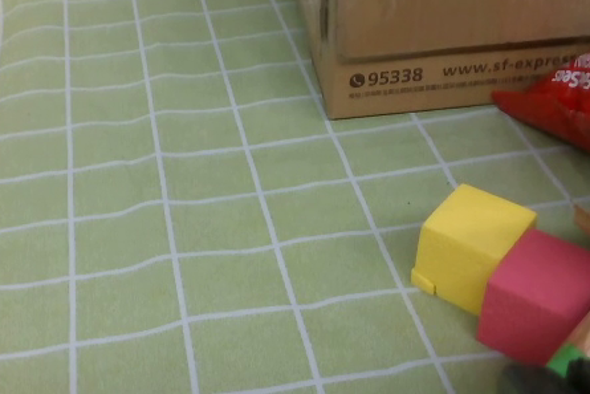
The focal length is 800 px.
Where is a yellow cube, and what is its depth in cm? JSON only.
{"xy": [473, 228], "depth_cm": 33.3}
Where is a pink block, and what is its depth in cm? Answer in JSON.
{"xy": [546, 281], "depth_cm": 30.7}
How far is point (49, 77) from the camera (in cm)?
51.3
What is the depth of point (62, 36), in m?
0.554
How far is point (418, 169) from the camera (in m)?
0.422
